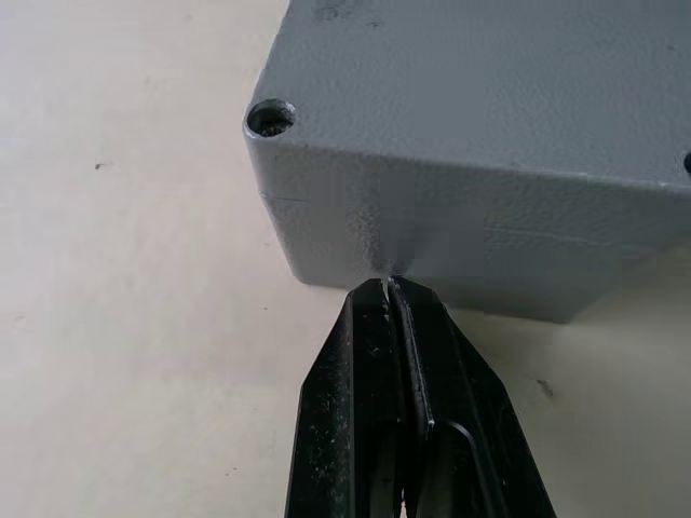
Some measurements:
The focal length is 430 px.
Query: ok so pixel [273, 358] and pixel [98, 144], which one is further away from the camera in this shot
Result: pixel [98, 144]
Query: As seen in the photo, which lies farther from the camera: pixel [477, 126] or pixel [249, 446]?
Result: pixel [249, 446]
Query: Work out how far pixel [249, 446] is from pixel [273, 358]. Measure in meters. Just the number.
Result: 0.021
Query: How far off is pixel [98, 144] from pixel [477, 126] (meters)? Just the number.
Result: 0.129
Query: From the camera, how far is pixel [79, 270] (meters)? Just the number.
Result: 0.120
